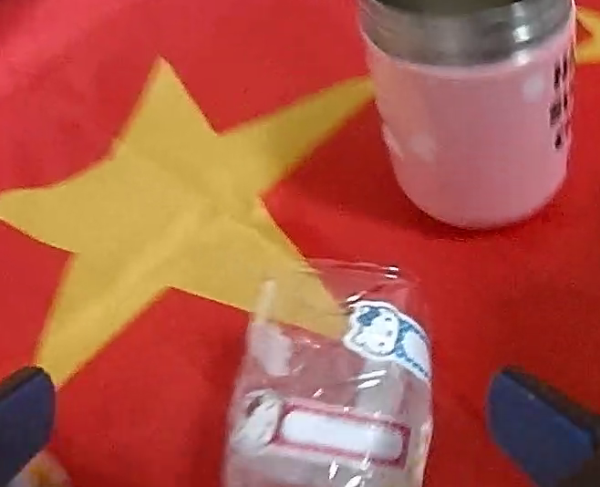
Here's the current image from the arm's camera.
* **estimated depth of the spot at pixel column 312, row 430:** 7in.
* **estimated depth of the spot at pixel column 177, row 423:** 11in.
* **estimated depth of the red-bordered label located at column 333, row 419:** 7in.
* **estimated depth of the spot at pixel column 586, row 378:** 10in.
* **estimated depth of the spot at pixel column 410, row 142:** 10in.
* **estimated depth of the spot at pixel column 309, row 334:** 8in.
